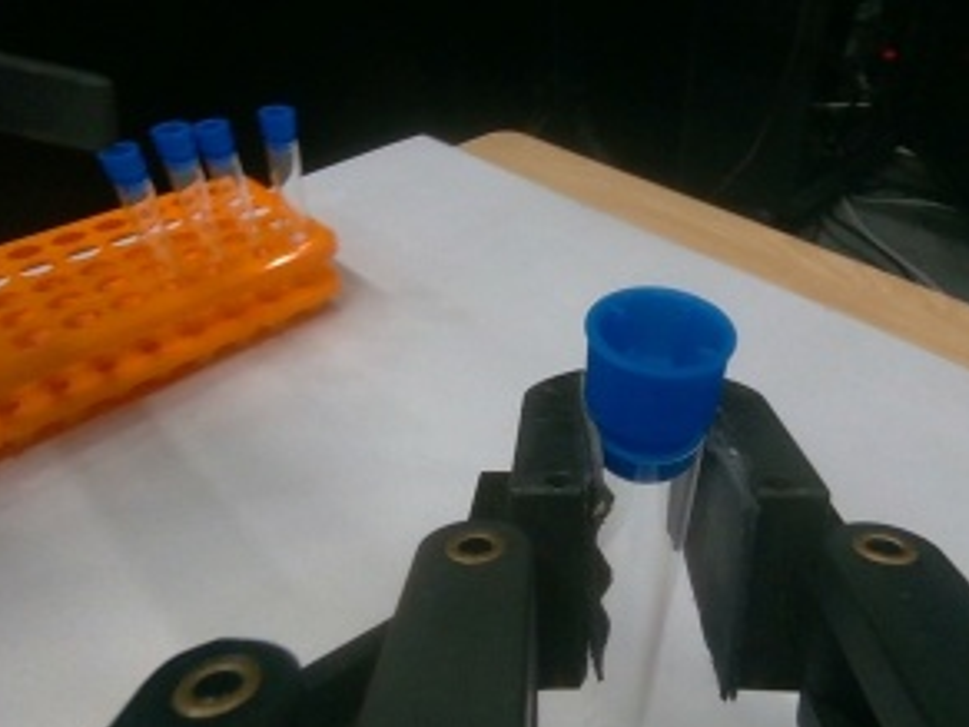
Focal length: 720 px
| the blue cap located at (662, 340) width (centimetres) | 1.3 |
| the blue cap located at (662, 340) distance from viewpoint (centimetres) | 7.3 |
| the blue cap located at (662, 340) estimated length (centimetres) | 2.0 |
